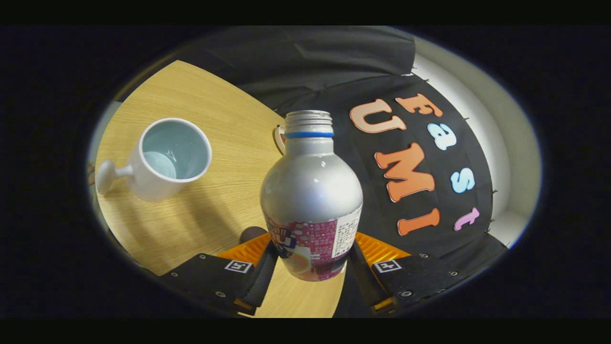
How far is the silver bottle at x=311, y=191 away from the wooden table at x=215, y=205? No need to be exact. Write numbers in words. twenty-four centimetres
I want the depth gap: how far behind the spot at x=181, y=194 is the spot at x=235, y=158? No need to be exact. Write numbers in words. eighteen centimetres
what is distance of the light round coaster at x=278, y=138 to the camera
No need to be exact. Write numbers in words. sixty-eight centimetres
